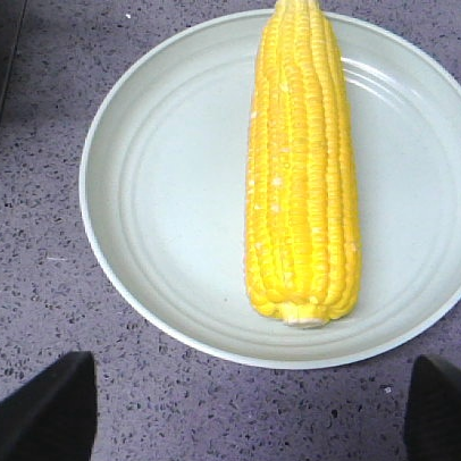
With the camera turning rightward, would whatever is at the centre of the current view leave the shot earlier or later than the bright cob?

earlier

Suppose the image is mirrored so that its left and right trade places. Is the bright cob then on the right or left side?

left

